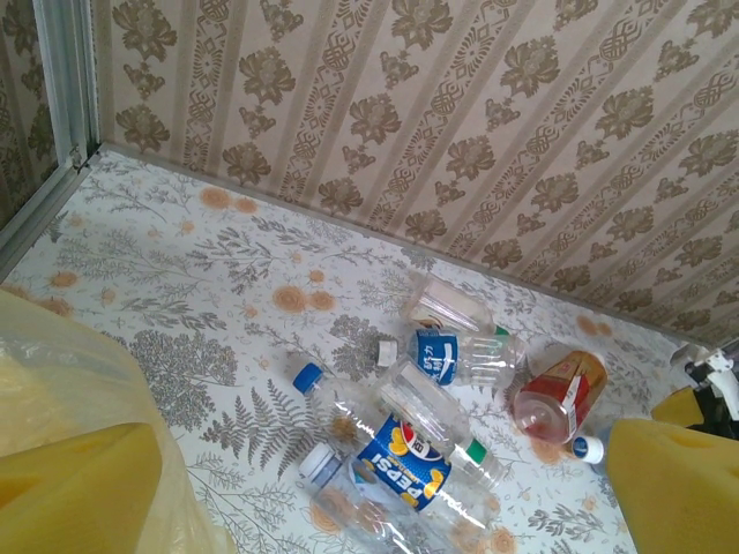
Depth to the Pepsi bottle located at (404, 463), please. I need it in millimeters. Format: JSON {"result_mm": 414}
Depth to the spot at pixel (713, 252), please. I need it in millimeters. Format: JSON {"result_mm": 715}
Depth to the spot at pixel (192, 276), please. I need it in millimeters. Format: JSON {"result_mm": 517}
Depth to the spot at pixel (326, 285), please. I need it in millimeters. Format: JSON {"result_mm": 586}
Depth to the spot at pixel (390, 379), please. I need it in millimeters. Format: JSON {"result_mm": 481}
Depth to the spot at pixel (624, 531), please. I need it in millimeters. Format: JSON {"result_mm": 527}
